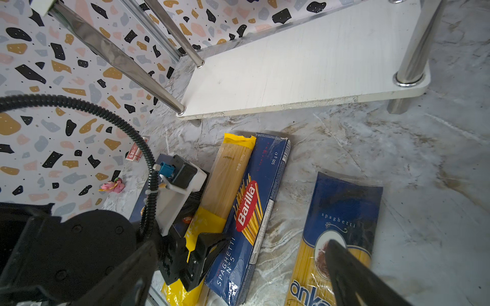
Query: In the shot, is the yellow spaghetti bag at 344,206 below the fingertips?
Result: No
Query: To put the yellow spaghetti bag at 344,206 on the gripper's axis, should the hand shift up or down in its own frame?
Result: Down
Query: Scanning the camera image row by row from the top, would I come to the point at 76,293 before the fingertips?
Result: No
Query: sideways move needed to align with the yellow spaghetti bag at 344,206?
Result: Right 14.1 cm
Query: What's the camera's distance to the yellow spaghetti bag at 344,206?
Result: 23.7 cm
